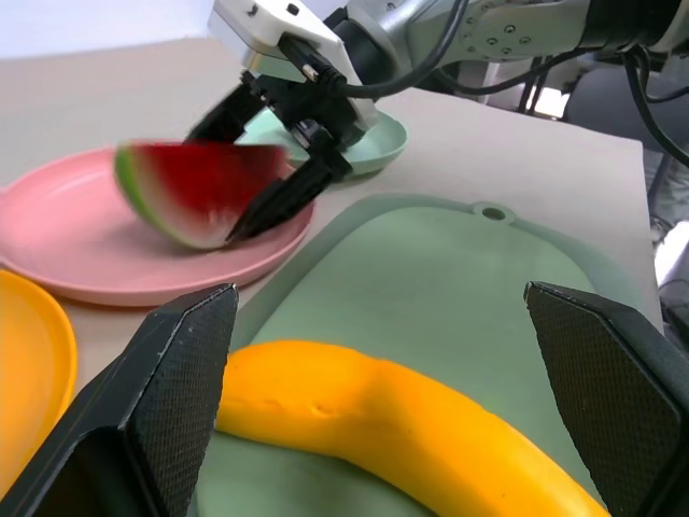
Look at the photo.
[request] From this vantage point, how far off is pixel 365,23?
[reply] 25.0 cm
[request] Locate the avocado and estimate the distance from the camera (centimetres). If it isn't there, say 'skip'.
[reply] skip
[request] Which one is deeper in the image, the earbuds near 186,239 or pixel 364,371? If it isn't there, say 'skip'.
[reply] skip
